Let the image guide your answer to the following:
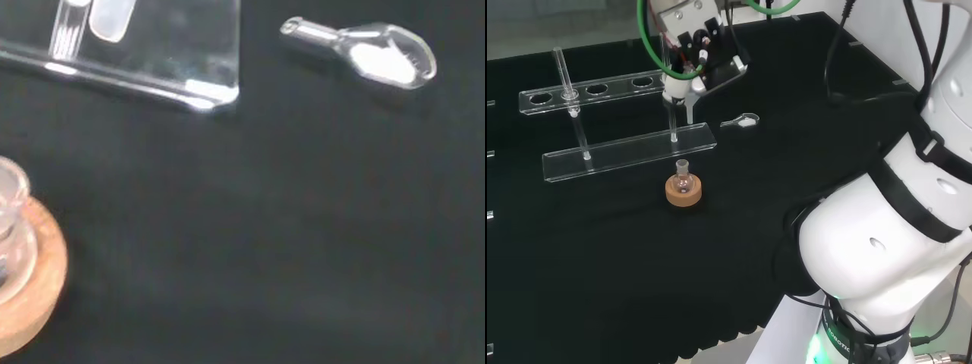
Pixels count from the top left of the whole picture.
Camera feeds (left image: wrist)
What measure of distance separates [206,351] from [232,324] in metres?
0.021

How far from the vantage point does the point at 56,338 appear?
1.207 feet

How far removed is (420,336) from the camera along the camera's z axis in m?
0.441

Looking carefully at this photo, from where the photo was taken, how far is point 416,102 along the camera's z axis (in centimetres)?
53.1

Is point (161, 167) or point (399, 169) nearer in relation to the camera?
point (161, 167)

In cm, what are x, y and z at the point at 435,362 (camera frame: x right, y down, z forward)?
(10.5, 9.9, 43.5)

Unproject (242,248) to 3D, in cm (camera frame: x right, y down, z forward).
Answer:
(0.0, 3.6, 42.8)

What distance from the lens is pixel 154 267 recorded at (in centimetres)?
40.4

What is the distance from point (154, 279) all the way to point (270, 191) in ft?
0.301

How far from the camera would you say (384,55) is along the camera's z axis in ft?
1.726

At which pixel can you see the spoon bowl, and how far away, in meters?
(378, 51), 0.525 meters

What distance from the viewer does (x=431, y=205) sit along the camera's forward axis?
49.1 centimetres

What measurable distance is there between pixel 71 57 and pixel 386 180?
0.656ft

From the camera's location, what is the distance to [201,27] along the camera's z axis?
49.2 cm

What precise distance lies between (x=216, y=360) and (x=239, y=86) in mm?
173

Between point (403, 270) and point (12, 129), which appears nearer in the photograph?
point (12, 129)

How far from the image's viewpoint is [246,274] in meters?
0.420

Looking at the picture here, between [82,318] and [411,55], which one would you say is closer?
[82,318]
